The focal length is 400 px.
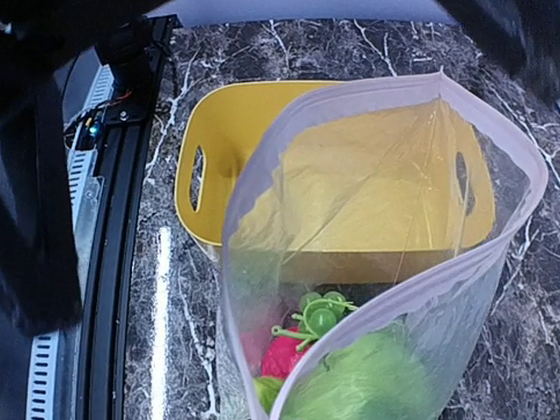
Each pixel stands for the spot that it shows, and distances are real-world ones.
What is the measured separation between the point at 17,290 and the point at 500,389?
1.530 feet

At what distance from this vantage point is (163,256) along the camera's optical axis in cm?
45.6

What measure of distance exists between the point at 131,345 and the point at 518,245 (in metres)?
0.495

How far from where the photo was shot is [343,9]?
0.708m

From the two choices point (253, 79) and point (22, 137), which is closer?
point (22, 137)

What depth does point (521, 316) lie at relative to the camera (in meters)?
0.409

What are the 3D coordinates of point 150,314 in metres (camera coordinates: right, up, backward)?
(-0.145, -0.116, -0.419)

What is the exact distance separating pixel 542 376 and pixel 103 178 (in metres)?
0.622

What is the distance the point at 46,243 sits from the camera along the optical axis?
0.208 ft

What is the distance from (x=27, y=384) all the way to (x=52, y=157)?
17.23 inches

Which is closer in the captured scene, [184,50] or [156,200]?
[156,200]

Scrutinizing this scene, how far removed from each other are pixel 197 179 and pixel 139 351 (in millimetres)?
228

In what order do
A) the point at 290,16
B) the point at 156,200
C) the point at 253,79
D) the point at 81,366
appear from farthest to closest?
the point at 290,16, the point at 253,79, the point at 156,200, the point at 81,366

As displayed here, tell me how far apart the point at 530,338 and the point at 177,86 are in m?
0.624

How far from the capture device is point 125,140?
55.0cm

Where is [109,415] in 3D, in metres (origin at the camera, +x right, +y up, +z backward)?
(-0.184, -0.219, -0.359)

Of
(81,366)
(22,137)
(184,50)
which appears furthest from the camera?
(184,50)

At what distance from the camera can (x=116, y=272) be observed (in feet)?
1.454

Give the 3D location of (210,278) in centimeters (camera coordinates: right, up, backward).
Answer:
(-8.0, -7.7, -44.1)

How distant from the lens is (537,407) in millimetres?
351

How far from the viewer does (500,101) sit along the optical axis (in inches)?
23.48

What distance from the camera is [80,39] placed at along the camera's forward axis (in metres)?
0.096

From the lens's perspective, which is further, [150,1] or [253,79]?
[253,79]
